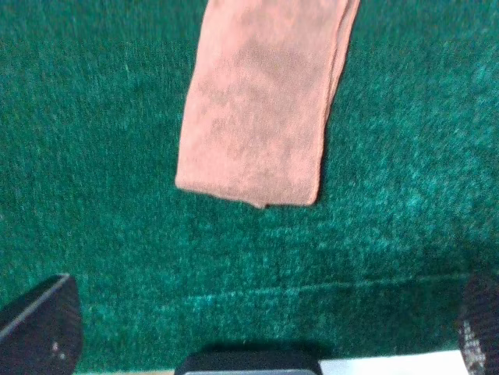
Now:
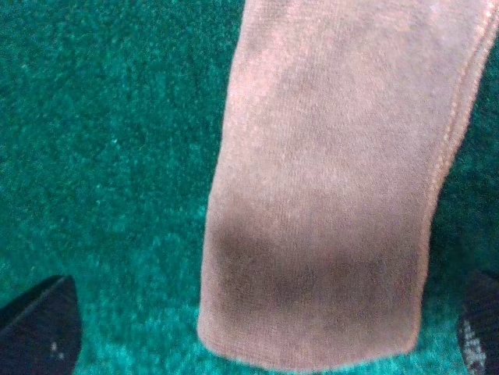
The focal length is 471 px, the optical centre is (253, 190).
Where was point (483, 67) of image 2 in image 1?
[353, 27]
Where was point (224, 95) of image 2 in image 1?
[198, 38]
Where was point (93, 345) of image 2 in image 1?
[97, 215]
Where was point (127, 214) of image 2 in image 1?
[129, 116]
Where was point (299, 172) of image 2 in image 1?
[241, 71]
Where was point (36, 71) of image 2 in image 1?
[78, 17]
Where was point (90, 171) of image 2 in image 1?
[106, 85]
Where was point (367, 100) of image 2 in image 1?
[281, 30]
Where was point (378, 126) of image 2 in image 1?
[288, 47]
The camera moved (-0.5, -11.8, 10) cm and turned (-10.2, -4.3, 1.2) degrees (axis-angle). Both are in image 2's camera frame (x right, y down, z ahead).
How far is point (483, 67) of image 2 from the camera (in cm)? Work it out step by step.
Same point in image 1: (353, 27)
Lens distortion: small
With the camera's turn undone = (353, 27) rotated by (10.2, 4.3, -1.2) degrees = (396, -82)
Shift in y = -82 - 67 = -149 px
Pixels from centre = -82 - 190 = -272 px
Depth = (focal length * move down - pixels from centre * move ahead) / shift = (471 * (-11.8) - (-272) * 10) / (-149) = (-5557.8 - (-2720)) / (-149) = -2837.8 / (-149) = 19.0 cm
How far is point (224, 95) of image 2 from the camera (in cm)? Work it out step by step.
Same point in image 1: (198, 38)
Lens distortion: small
With the camera's turn undone = (198, 38) rotated by (10.2, 4.3, -1.2) degrees = (226, -59)
Shift in y = -59 - 95 = -154 px
Pixels from centre = -59 - 190 = -249 px
Depth = (focal length * move down - pixels from centre * move ahead) / shift = (471 * (-11.8) - (-249) * 10) / (-154) = (-5557.8 - (-2490)) / (-154) = -3067.8 / (-154) = 19.9 cm
